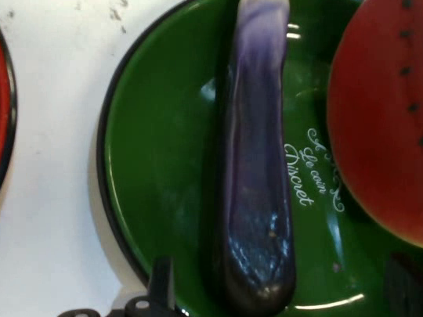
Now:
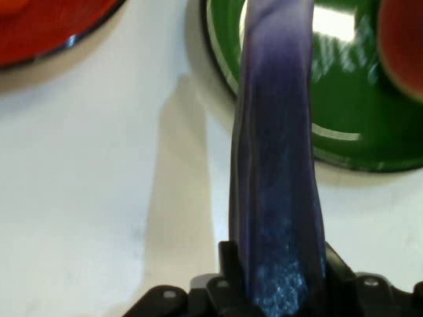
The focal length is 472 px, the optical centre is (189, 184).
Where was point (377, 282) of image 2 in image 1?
on the gripper
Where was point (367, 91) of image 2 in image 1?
[336, 225]
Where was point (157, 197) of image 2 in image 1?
out of view
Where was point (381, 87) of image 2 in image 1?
[352, 214]
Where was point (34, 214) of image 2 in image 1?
out of view
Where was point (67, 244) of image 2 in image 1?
out of view
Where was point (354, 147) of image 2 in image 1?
[339, 309]
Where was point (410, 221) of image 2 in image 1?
out of view
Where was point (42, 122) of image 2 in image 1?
out of view
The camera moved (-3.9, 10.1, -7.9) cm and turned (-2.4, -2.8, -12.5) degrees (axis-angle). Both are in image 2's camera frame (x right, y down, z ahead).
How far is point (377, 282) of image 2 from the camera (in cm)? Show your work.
In image 1: it moves with the camera, so can't triangulate
Depth by eye ≈ 13.1 cm
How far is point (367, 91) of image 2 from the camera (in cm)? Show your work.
In image 1: (336, 225)
Lens distortion: small
Without the rotation = (336, 225) rotated by (2.4, 2.8, 12.5) degrees = (350, 239)
Shift in y = 239 - 91 = 148 px
Pixels from centre = 239 - 184 = 55 px
Depth = (focal length × move down - pixels from centre × move ahead) / shift = (472 × 10.1 - 55 × (-7.9)) / 148 = (4767.2 - (-434.5)) / 148 = 5201.7 / 148 = 35.1 cm
